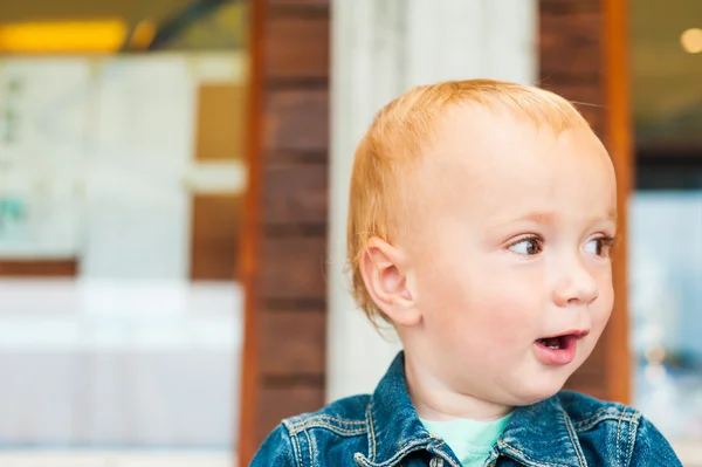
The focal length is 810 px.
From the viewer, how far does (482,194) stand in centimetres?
95

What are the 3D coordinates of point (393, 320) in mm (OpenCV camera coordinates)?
(56, 113, 1059)

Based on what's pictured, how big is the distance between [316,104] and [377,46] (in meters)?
0.26

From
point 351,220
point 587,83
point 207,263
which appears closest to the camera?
point 351,220

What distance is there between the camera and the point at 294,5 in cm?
245

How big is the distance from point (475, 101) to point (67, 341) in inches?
93.5

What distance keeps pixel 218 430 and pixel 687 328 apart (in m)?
1.93

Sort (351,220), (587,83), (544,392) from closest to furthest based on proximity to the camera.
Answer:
(544,392) < (351,220) < (587,83)

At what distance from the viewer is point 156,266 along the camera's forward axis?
117 inches

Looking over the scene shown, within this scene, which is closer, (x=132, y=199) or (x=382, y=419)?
(x=382, y=419)

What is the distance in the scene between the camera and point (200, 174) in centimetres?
298

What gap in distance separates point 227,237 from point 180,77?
2.11 ft

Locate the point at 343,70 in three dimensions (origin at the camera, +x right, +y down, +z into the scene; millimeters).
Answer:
(-22, -468, 2338)

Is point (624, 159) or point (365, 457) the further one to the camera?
point (624, 159)

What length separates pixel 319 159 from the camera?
2420mm

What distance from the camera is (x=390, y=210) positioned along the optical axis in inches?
41.0

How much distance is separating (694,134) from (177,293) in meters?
2.18

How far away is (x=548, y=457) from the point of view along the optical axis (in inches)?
39.4

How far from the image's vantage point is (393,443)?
3.33 ft

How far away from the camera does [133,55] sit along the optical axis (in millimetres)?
3088

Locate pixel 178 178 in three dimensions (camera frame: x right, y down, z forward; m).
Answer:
(-0.64, -0.20, 3.01)

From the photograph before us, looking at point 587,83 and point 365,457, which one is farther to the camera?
point 587,83

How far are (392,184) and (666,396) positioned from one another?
8.28 ft
